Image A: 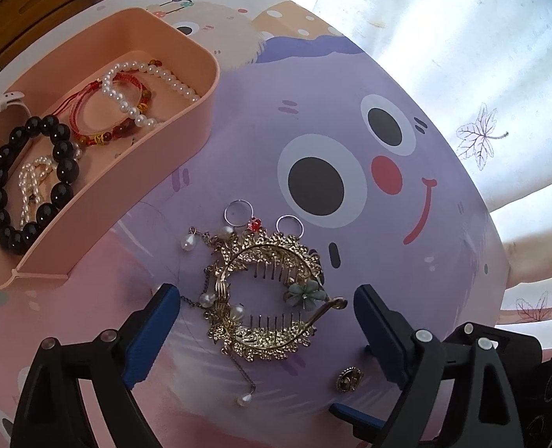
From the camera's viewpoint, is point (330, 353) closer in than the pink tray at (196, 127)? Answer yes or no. no
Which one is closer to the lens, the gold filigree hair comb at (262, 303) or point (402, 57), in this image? the gold filigree hair comb at (262, 303)
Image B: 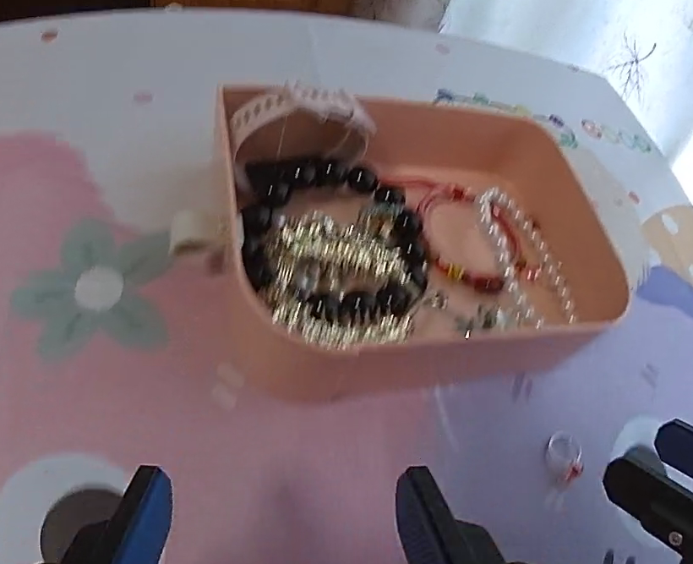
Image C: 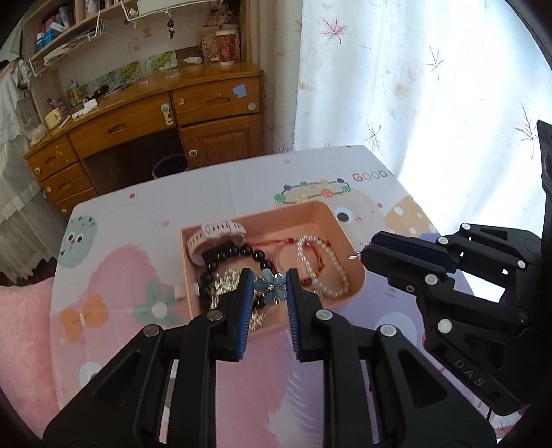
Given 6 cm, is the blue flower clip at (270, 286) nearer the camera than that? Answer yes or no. no
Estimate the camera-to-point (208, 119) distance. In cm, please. 74.6 cm, roughly.
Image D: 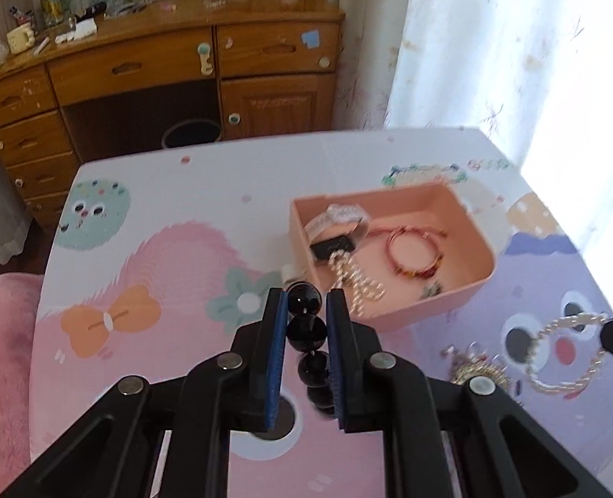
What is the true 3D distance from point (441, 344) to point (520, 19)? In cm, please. roughly 46.4 cm
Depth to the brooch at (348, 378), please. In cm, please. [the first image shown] It's 13.2 cm away.
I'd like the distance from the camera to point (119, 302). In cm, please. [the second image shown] It's 20.3 cm away.
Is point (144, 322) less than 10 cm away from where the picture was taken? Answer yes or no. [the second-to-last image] no
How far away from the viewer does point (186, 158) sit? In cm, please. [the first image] 13.2 cm from the camera.
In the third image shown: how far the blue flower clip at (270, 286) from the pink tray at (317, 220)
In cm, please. About 17.3 cm apart.
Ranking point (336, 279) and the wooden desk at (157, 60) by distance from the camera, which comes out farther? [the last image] The wooden desk at (157, 60), I'd say.
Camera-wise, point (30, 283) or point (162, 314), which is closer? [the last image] Point (162, 314) is nearer the lens.
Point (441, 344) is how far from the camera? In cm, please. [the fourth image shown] Close to 27.9 cm.
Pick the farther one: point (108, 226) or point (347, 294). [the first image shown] Looks like point (347, 294).
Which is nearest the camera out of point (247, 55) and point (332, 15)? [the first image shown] That would be point (247, 55).
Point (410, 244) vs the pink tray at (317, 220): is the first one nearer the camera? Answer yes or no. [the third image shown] yes
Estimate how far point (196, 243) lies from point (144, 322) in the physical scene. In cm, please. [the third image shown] ~12.6 cm
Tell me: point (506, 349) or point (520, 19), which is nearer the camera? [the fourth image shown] Point (506, 349) is closest.
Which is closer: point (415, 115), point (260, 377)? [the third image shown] Point (260, 377) is closest.
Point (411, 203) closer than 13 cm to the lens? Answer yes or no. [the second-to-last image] no
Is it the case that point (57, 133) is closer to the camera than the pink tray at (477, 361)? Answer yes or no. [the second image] no
